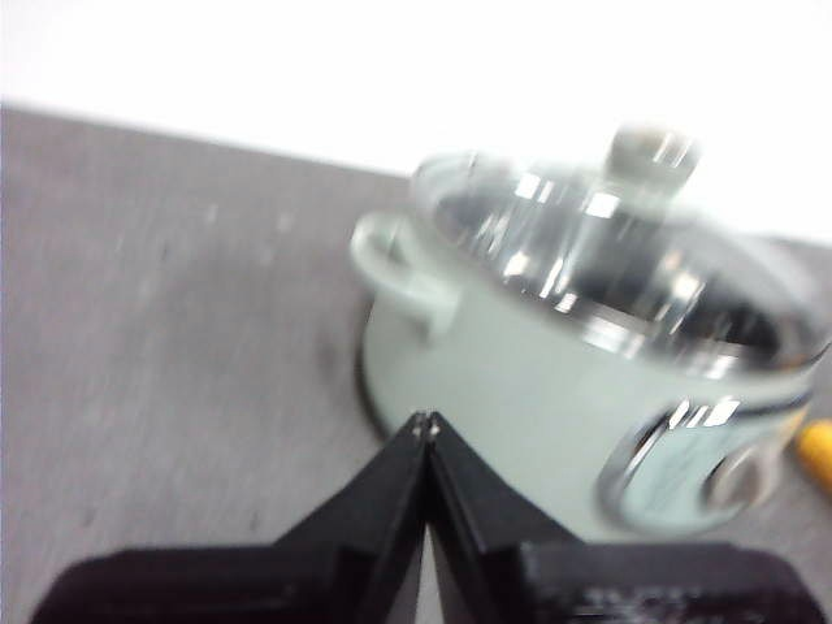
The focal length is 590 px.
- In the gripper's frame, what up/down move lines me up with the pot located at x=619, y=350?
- Down: 1.1 in
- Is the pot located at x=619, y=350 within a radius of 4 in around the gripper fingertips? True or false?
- False
